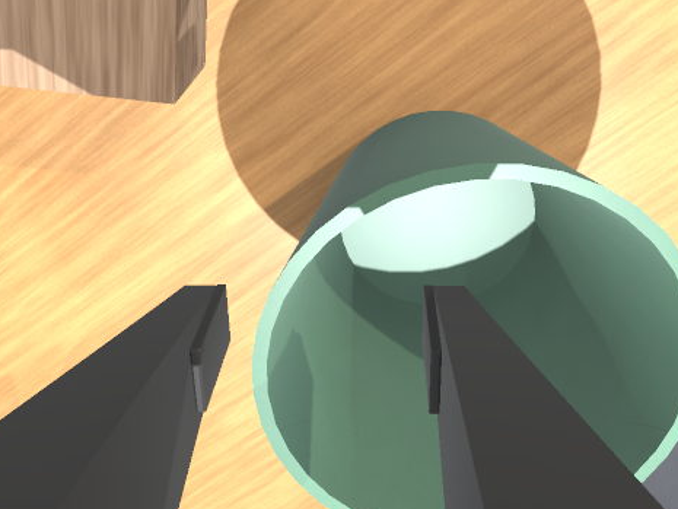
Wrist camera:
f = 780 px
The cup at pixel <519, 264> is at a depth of 23.5cm.
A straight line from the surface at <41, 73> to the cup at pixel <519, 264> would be 14.2cm long.
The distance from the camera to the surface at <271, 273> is 24.4cm.
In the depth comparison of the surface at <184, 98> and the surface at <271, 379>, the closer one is the surface at <271, 379>.
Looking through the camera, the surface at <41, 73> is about 17.7cm away.
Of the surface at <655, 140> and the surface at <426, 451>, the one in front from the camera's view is the surface at <426, 451>.
